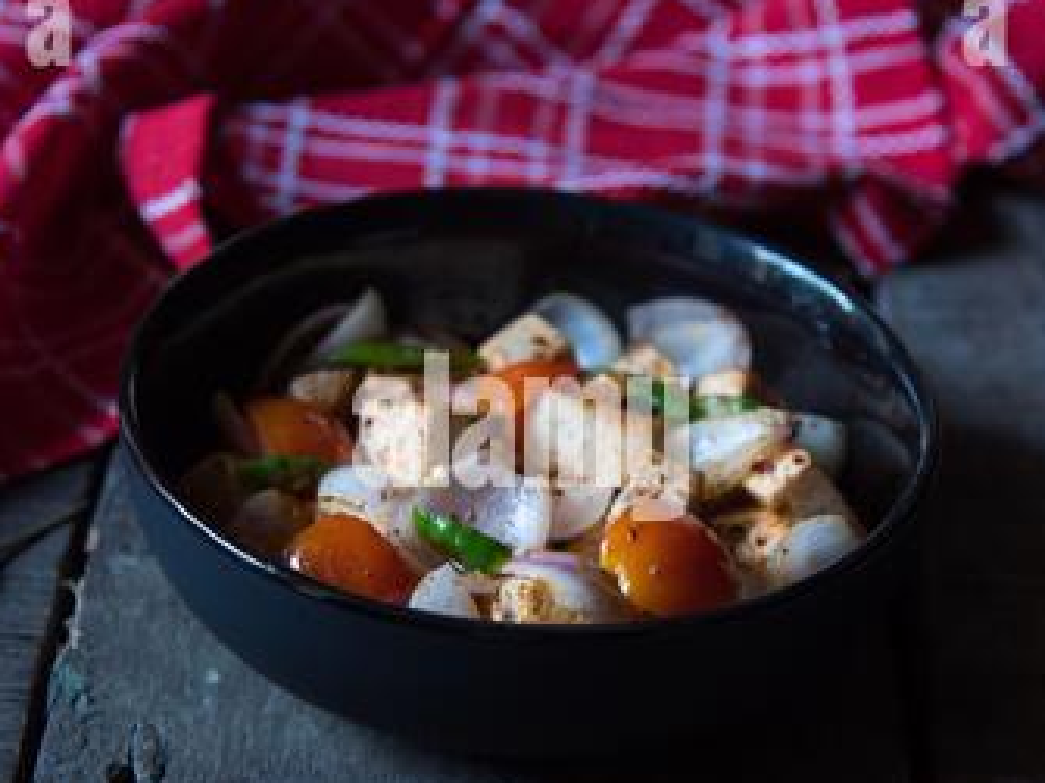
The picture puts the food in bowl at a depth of 539 mm.
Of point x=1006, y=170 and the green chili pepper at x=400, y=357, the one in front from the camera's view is the green chili pepper at x=400, y=357.
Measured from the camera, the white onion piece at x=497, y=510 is 523 mm away.
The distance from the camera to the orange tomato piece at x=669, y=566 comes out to 500 mm.
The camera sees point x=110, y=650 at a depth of 537 mm.
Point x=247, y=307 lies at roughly 572 mm from the camera.
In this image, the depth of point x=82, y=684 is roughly 530 mm.
